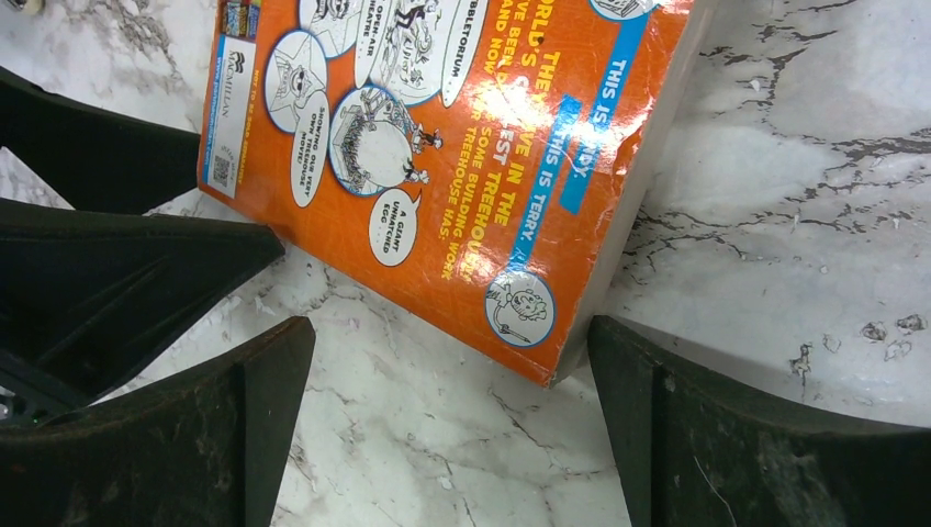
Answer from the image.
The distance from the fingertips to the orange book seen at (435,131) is 0.061m.
